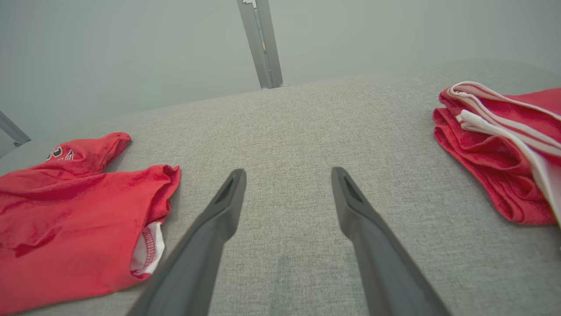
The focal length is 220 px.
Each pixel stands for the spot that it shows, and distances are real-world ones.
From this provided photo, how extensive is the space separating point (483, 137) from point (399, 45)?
55.1cm

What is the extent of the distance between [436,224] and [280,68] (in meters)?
0.614

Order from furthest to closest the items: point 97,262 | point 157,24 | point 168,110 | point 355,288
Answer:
point 157,24
point 168,110
point 97,262
point 355,288

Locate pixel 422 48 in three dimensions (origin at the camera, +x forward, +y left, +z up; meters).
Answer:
(0.608, -0.404, 0.309)

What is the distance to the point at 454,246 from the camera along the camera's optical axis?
13.7 centimetres

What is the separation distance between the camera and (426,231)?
14.8cm

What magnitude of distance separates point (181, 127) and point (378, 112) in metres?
0.270

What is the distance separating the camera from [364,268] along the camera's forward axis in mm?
70

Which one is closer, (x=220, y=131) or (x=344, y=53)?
(x=220, y=131)

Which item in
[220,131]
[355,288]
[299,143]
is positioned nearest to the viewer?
[355,288]

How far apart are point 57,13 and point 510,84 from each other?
3.296 feet

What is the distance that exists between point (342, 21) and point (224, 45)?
332 mm

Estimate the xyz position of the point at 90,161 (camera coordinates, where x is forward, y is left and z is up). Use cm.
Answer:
(24.1, 21.8, -0.6)

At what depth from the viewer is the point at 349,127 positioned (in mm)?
242

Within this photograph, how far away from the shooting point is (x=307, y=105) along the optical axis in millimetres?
299

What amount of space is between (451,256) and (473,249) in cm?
1.6

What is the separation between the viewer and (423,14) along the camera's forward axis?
551 millimetres

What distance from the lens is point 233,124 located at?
29.5cm

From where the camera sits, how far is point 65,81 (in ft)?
2.236

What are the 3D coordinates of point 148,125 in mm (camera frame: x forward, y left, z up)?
(349, 216, 51)

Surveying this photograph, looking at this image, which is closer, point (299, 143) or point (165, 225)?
point (165, 225)

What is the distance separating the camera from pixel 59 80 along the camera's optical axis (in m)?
0.677

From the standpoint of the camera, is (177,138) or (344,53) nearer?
(177,138)
